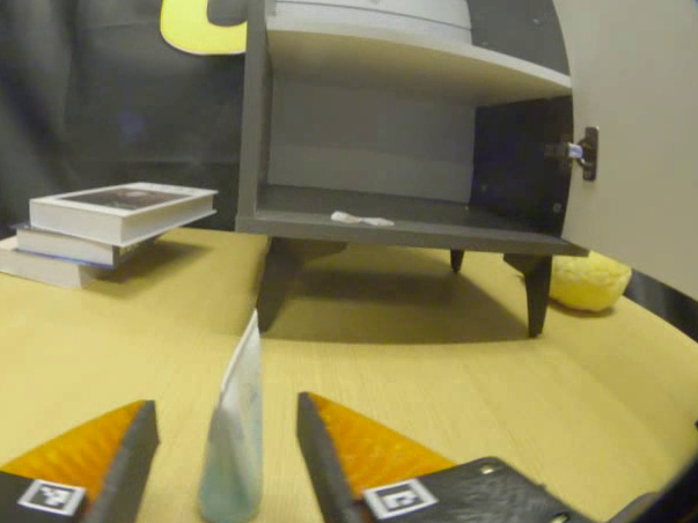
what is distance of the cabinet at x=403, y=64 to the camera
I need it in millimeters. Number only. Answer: 373
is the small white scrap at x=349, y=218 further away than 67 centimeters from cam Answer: Nope.
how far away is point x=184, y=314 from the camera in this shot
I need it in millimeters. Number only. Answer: 394
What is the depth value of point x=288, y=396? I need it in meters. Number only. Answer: 0.292
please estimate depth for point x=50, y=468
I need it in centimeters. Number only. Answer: 6.5
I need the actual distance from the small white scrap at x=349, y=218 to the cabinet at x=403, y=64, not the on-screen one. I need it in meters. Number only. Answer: 0.218
